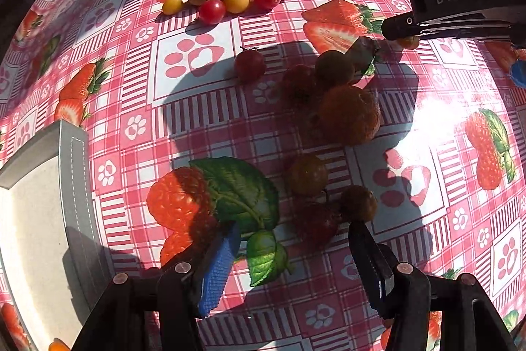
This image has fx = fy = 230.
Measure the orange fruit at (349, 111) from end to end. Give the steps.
Actual size ≈ 3.5 cm
Endpoints: (349, 84), (349, 145)
Size in the image = 145 - 84 = 61 px
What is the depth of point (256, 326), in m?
0.118
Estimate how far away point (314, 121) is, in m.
0.146
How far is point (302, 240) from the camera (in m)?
0.132
